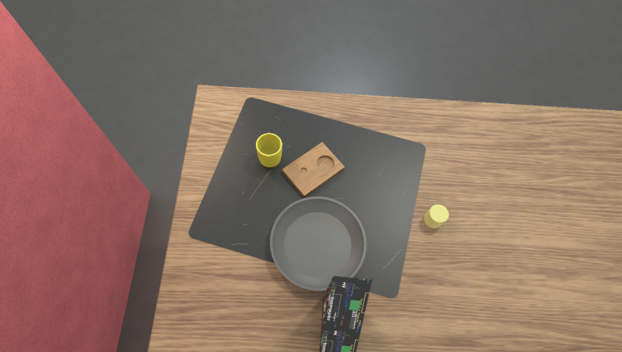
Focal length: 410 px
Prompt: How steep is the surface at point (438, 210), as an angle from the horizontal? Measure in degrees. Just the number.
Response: 0

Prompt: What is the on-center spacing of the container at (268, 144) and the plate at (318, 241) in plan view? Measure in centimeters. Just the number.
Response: 18.1

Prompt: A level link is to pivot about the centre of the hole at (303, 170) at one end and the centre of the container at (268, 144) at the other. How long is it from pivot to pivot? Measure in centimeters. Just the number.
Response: 6.7

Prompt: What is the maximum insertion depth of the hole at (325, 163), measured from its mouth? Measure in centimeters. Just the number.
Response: 0.6

